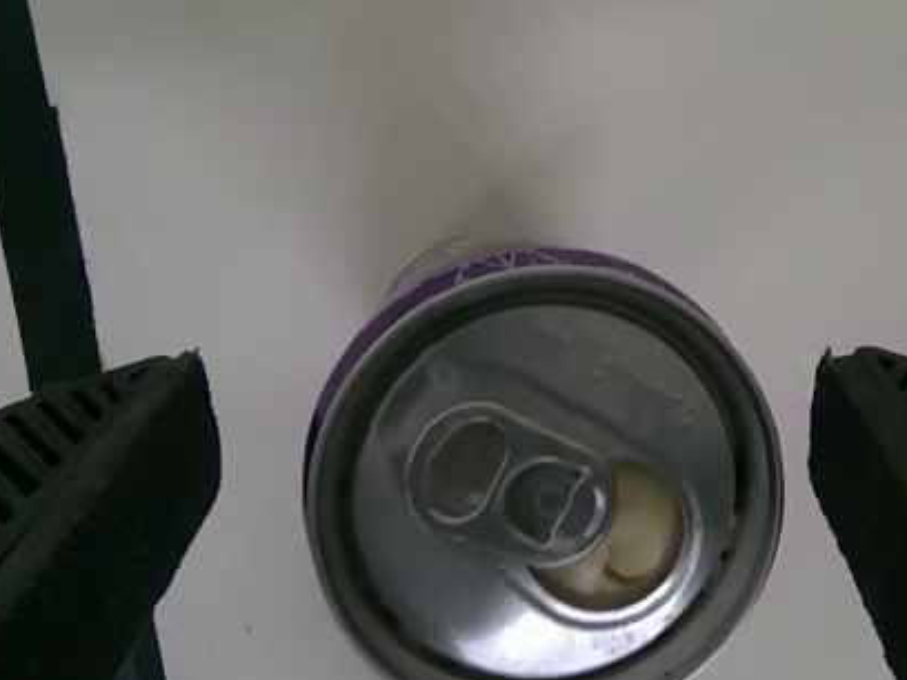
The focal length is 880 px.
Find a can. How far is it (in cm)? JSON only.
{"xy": [543, 474], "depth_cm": 9.8}
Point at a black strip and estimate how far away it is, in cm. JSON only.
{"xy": [21, 136], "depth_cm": 22.3}
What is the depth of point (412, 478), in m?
0.096
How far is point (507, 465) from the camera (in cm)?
9.7
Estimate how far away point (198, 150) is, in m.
0.230
